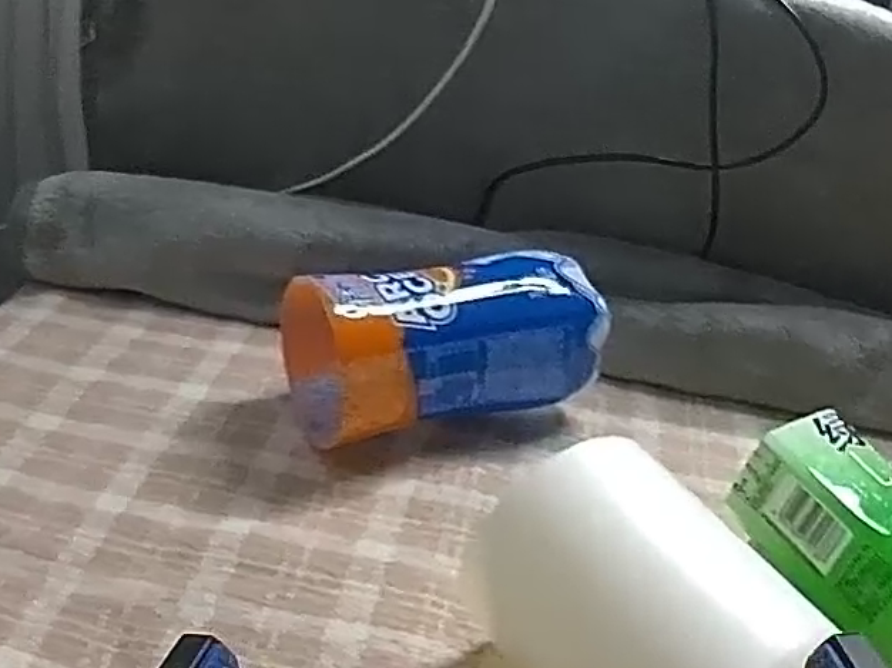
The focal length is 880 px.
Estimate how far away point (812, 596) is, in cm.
28.3
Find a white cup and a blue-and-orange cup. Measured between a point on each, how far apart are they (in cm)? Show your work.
White cup: at (656, 634), depth ≈ 20.8 cm
Blue-and-orange cup: at (442, 353), depth ≈ 32.6 cm
Gap across the image ≈ 9.8 cm
Depth gap = 32.6 - 20.8 = 11.8 cm
Distance = sqrt(gap across the image^2 + depth gap^2) = sqrt(9.8^2 + 11.8^2) = 15.3 cm
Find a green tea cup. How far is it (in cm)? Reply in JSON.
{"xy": [884, 563], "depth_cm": 26.3}
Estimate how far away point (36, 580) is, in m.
0.252
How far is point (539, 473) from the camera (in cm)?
24.3
